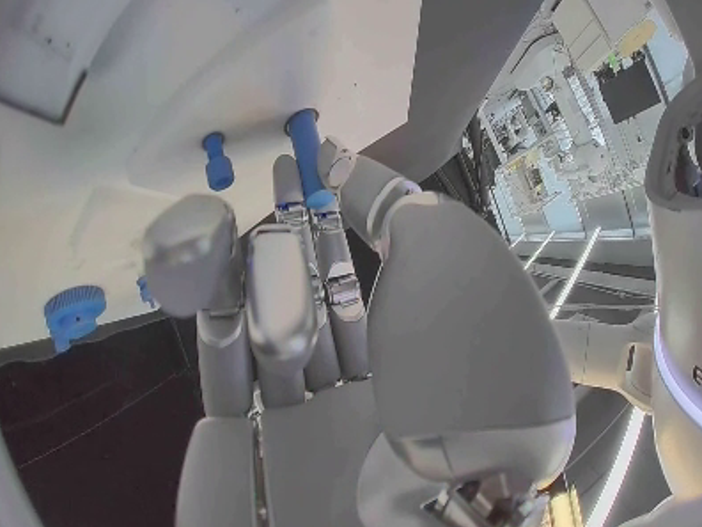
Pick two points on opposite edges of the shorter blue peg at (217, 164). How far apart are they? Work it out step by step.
Real size ≈ 2.4 cm
Endpoints: (214, 132), (221, 190)
Size in the image = sqrt((221 - 214)^2 + (190 - 132)^2) = 58 px
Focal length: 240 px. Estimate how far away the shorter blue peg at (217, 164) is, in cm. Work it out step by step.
Depth = focal length * real size / size in the image = 240 * 2.4 / 58 = 9.9 cm
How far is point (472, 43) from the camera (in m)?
0.168
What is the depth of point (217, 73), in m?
0.072
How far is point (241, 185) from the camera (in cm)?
15.1
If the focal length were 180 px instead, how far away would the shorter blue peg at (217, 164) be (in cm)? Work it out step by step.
Depth = focal length * real size / size in the image = 180 * 2.4 / 58 = 7.4 cm
